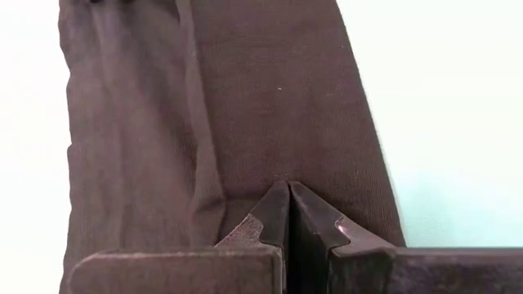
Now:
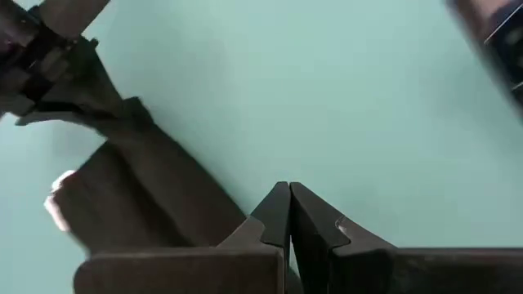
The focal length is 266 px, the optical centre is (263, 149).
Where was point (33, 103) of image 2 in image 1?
moved
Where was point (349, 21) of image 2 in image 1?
out of view
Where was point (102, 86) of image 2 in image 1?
moved
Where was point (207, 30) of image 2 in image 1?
out of view
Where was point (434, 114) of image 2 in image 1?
out of view
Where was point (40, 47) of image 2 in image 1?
out of view
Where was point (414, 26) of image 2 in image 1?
out of view
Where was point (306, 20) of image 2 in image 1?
out of view
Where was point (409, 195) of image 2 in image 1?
out of view
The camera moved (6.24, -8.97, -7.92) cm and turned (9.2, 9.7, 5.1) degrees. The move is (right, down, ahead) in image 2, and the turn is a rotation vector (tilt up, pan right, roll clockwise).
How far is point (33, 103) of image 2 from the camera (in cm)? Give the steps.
In image 1: it moved, so can't triangulate
Depth ≈ 19.7 cm
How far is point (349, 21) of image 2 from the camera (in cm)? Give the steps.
In image 1: out of view, so can't triangulate
Depth ≈ 26.5 cm
